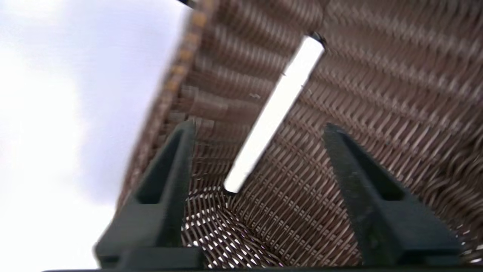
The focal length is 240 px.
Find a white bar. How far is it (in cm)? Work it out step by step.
Location: (273, 112)
Edge pixels: (228, 191), (319, 35)
Apparent span = sqrt((319 - 228)^2 + (191 - 35)^2) = 181 px
True span ≈ 15.4 cm
Distance from the camera = focal length * true span / apparent span = 240 * 15.4 / 181 = 20.4 cm
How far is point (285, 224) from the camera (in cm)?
20.7
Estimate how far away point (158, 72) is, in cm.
14.3
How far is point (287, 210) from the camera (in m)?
0.206
